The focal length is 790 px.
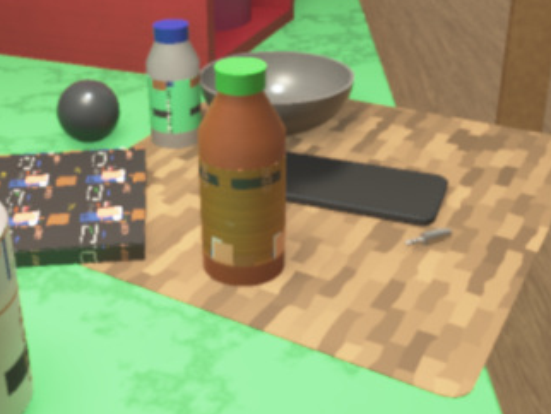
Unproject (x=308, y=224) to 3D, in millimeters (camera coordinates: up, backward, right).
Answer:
(-12, -571, 23)

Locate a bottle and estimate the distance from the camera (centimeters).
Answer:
(173, 86), 65.4 centimeters

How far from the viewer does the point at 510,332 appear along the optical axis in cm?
189.9

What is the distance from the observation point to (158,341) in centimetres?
45.7

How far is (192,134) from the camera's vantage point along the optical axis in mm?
683

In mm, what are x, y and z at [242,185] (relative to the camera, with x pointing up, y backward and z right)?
(13, -468, -20)

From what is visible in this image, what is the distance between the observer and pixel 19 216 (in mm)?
550

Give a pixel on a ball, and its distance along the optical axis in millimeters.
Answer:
[88,110], 659 millimeters

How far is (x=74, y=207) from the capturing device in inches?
22.12

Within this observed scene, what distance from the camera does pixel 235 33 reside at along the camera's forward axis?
3.054 feet

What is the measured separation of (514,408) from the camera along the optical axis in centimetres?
168.7

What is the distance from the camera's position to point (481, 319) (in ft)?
1.574
